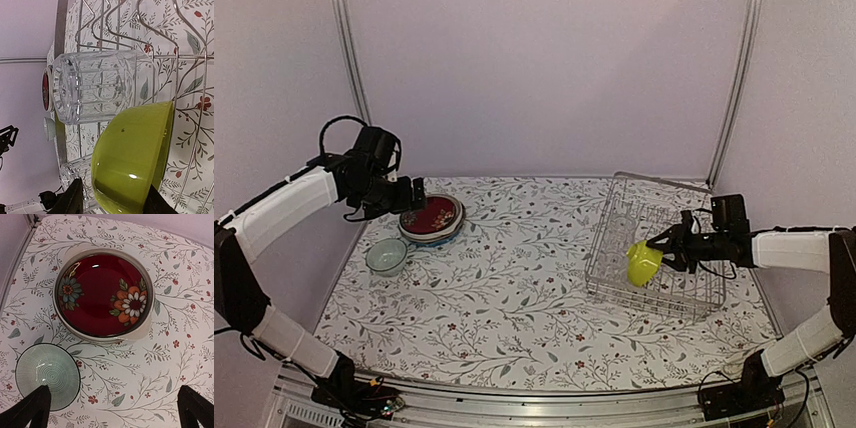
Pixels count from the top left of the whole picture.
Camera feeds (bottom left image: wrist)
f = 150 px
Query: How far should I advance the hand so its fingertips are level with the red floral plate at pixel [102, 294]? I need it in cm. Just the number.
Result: 20
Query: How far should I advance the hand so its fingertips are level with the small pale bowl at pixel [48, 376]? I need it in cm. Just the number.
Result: 12
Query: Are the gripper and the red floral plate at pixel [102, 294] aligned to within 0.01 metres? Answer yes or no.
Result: No
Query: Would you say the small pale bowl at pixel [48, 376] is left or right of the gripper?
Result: left
